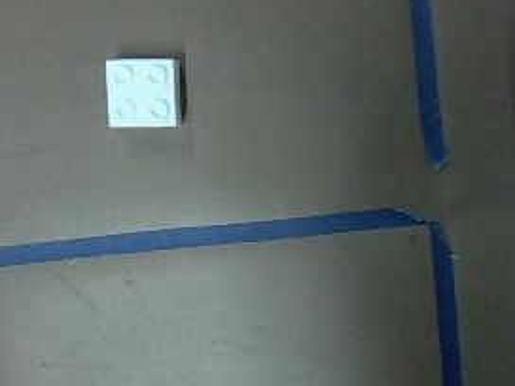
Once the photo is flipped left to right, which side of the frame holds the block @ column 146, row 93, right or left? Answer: right
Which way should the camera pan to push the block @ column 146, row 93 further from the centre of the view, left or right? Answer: right
